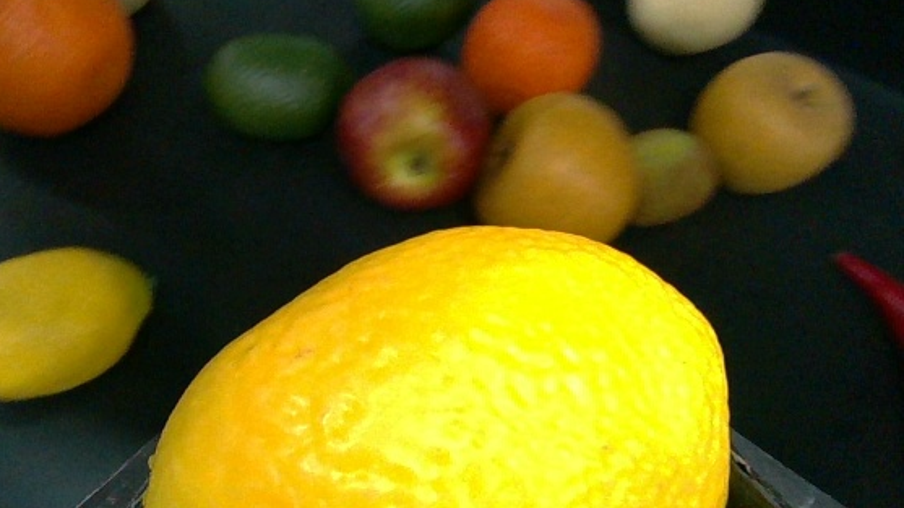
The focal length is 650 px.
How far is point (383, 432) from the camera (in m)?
0.06
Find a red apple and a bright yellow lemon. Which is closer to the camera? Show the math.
Red apple: pixel (416, 133), depth ≈ 31.9 cm
Bright yellow lemon: pixel (450, 455), depth ≈ 6.2 cm
Comparison: 6.2 < 31.9
Closer to the camera: bright yellow lemon
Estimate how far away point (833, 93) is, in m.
0.40
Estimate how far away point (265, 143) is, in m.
0.37
